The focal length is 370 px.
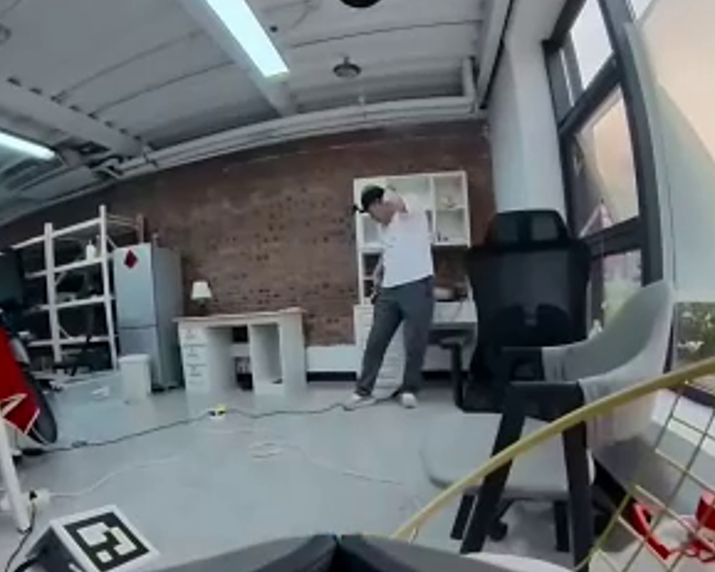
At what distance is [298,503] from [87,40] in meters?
3.387

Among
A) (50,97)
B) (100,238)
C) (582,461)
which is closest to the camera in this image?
(582,461)

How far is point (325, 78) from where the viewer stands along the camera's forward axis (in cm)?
339.0

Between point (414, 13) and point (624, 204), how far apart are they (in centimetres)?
199.4

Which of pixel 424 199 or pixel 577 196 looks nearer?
pixel 577 196

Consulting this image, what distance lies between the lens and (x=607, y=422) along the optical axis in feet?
1.760

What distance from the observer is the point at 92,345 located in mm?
3365

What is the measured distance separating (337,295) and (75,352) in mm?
3009

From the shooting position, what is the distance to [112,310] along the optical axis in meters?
3.481

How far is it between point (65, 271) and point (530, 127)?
4.622 metres

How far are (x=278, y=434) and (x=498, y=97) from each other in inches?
124.60

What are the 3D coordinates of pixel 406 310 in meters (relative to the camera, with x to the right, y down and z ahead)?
(0.362, 0.175, 2.710)

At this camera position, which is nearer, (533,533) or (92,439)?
(533,533)

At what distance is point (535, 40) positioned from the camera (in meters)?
2.440

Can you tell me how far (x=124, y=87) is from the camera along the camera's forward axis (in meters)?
2.935

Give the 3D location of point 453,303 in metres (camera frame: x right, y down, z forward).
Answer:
(0.803, 0.132, 3.069)

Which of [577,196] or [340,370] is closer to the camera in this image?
[577,196]

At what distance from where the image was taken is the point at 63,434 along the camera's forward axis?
6.564ft

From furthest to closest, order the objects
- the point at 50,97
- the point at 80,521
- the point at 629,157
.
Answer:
the point at 50,97 > the point at 629,157 > the point at 80,521

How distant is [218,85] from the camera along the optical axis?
10.656 feet

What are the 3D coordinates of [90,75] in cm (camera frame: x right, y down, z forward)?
(-219.7, -187.4, 261.4)

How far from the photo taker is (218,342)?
350.7 cm

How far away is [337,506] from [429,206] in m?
2.820
